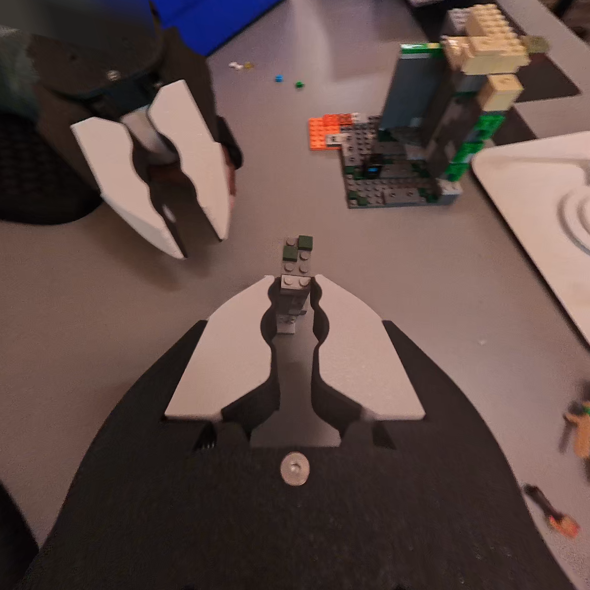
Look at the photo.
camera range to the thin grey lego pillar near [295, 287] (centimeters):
13.0
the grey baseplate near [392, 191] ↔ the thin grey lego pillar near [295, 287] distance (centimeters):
16.6
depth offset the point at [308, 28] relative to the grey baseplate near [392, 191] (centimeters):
13.0
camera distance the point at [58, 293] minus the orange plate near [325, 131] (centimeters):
-6.5
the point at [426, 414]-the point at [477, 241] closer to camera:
point at [426, 414]
